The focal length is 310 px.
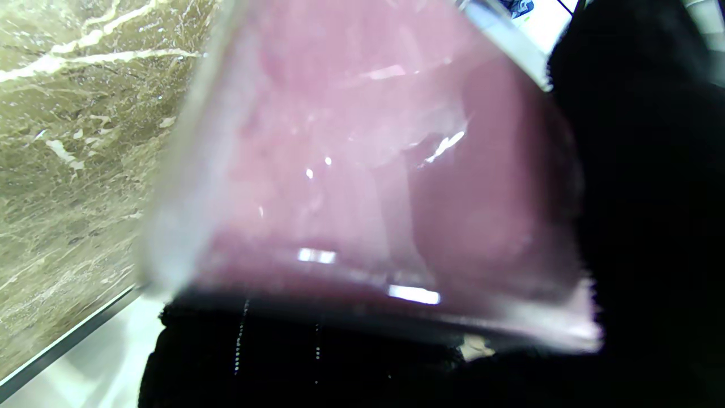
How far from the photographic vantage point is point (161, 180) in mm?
313

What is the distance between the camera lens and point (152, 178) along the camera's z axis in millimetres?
300

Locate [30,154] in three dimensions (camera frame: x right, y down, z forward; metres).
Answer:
(-0.195, -0.029, 0.185)

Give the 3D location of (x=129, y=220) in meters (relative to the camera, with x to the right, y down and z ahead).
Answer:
(-0.235, 0.018, 0.325)

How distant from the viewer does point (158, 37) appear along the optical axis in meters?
0.191

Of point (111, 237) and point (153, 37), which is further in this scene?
point (111, 237)

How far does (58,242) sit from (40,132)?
0.134 m

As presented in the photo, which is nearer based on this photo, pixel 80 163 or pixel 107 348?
pixel 80 163

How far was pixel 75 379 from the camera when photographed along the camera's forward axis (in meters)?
0.458

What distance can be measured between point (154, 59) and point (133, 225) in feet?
0.703

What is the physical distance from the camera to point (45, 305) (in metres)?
0.322

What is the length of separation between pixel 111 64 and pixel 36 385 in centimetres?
53.4

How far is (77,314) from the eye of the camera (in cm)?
39.9

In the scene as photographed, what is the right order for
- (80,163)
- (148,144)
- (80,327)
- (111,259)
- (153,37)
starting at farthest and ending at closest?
(80,327) > (111,259) > (148,144) > (80,163) > (153,37)

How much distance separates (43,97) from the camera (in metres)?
0.166

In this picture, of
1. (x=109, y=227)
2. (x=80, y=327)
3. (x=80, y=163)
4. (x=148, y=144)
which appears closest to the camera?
(x=80, y=163)

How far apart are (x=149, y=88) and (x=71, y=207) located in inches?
4.81

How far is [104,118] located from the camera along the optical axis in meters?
0.207

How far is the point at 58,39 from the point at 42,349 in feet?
1.456

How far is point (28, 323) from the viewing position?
1.055 feet

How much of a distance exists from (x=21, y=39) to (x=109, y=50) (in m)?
0.041

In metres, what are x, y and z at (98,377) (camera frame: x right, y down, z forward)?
(-0.391, 0.270, 0.471)

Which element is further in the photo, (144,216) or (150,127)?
(144,216)
